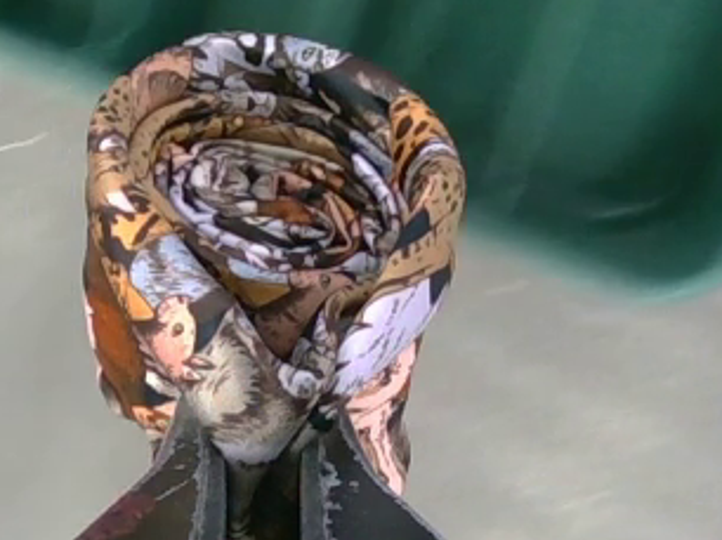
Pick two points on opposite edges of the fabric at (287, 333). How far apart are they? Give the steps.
Real span ≈ 5.1 cm
Edges: (91, 330), (422, 336)
Apparent span = √((422 − 91)² + (336 − 330)²) = 331 px
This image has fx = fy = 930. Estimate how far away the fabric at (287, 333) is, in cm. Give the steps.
Depth = focal length × real span / apparent span = 930 × 5.1 / 331 = 14.3 cm
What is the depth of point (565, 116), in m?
0.306
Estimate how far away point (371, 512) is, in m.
0.095
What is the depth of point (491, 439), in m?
0.336
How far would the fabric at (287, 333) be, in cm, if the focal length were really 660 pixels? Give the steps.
Depth = focal length × real span / apparent span = 660 × 5.1 / 331 = 10.2 cm
